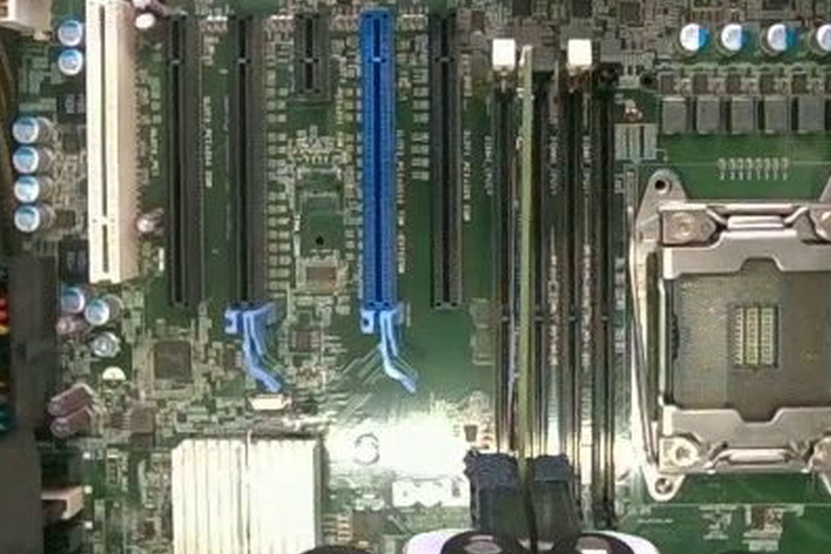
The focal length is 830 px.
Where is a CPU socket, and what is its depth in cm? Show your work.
Location: (758, 357)
Endpoints: (761, 202), (761, 471)
Size in pixels = 471 - 202 = 269 px
True size ≈ 8.4 cm
Depth = focal length × true size / size in pixels = 830 × 8.4 / 269 = 25.9 cm
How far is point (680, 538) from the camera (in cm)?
26.2
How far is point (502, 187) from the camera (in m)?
0.260
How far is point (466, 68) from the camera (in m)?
0.260
